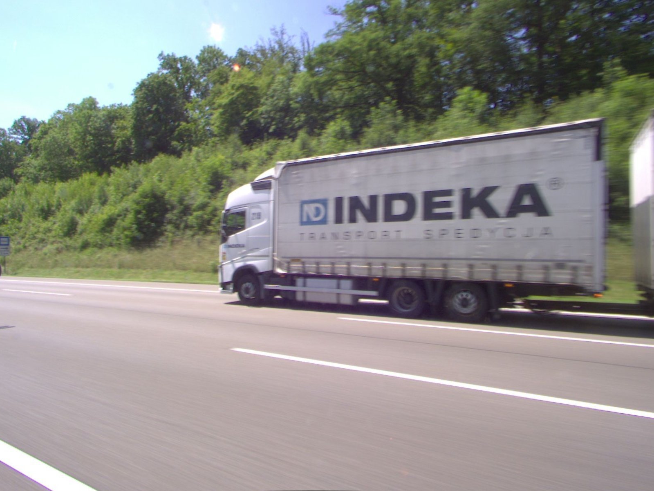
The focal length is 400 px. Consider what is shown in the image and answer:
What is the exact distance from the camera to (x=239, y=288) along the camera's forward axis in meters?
12.2

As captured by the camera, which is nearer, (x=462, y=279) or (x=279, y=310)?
(x=462, y=279)

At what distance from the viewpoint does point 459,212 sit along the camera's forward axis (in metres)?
9.00

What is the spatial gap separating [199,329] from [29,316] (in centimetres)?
509

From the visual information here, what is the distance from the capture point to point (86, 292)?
16319mm

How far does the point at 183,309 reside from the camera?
441 inches

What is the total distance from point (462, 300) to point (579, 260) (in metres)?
2.33

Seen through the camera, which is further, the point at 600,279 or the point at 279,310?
the point at 279,310

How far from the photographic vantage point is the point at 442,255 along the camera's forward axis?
9171mm

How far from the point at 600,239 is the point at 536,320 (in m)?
2.44

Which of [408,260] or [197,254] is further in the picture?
[197,254]

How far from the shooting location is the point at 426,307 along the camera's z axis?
961 centimetres

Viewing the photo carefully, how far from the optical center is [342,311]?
430 inches

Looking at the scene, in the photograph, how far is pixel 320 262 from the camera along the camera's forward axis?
423 inches

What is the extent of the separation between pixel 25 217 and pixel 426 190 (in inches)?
2178

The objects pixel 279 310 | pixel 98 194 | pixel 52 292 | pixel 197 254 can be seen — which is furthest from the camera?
pixel 98 194

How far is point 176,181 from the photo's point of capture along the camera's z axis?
36.0 metres

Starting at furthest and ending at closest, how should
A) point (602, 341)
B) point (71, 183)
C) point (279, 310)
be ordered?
point (71, 183)
point (279, 310)
point (602, 341)

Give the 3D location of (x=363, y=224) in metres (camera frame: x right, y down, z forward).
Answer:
(0.91, -0.52, 10.16)

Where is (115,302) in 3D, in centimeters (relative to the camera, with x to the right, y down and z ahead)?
(-699, 179, 1294)

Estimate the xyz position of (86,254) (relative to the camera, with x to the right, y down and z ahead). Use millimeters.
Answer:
(-21372, 771, 34800)

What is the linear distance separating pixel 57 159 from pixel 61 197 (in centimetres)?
2300

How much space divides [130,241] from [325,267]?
28.2 metres
